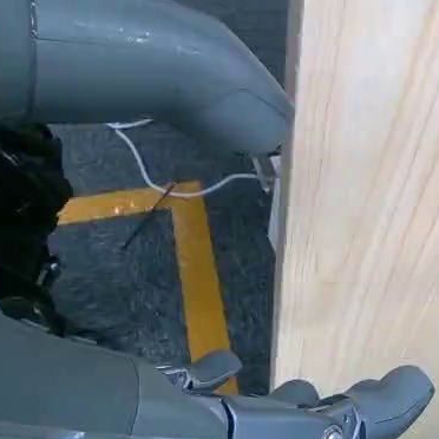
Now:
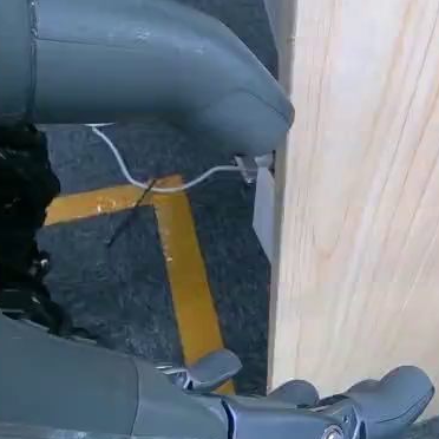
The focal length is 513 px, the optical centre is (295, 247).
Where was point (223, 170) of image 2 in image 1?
[242, 178]
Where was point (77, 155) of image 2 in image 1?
[98, 156]
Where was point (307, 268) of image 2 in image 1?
[310, 295]
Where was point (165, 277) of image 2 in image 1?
[178, 283]
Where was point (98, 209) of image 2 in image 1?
[116, 210]
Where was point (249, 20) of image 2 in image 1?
[277, 28]
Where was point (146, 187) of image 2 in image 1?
[165, 191]
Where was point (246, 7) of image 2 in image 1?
[274, 15]
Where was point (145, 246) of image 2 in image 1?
[160, 250]
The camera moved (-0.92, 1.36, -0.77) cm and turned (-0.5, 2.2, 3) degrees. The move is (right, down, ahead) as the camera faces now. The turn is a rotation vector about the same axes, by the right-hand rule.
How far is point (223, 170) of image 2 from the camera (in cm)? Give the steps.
In image 1: (242, 178)
Lens distortion: small
With the camera's turn undone = (242, 178) rotated by (0.5, -2.2, -3) degrees = (218, 176)
Disparity in y = 176 - 170 = 6 px, too small to triangulate
Depth by eye ≈ 101.5 cm
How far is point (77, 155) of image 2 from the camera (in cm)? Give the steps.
In image 1: (98, 156)
Lens distortion: small
With the camera's turn undone = (98, 156) rotated by (0.5, -2.2, -3) degrees = (70, 161)
Disparity in x = 70 - 77 = -7 px, too small to triangulate
Depth by eye ≈ 99.0 cm
